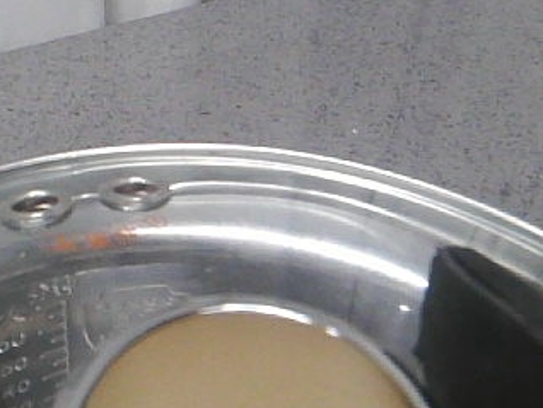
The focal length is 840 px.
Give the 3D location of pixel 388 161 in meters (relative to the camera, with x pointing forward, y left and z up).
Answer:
(0.453, -0.061, 0.023)

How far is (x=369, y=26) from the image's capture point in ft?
1.841

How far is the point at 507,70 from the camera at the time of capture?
535mm

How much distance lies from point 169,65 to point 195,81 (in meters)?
0.022

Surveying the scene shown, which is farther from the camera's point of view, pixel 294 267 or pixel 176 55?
pixel 176 55

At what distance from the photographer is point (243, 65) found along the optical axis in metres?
0.508

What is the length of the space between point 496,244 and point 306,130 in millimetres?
266

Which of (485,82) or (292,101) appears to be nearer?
(292,101)

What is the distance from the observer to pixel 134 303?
199 millimetres

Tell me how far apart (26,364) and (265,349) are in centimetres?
11.2

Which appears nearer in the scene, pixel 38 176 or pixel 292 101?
pixel 38 176

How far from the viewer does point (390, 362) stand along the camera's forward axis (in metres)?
0.101

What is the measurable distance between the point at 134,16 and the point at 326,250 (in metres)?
0.385

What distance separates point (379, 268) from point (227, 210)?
0.125 feet

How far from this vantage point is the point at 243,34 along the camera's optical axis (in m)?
0.535

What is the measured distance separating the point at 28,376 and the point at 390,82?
1.178 ft

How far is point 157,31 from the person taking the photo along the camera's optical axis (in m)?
0.528

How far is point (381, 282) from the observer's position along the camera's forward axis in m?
0.205

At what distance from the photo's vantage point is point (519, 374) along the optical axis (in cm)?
9.3

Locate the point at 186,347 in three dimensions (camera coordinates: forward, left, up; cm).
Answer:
(9.9, 1.0, -1.6)

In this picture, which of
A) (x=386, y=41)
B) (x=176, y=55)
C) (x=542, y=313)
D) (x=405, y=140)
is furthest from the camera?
(x=386, y=41)

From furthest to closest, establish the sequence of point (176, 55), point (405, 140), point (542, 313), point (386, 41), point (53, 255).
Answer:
point (386, 41) → point (176, 55) → point (405, 140) → point (53, 255) → point (542, 313)

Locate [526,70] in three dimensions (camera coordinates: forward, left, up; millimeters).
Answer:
(537, -156, 83)
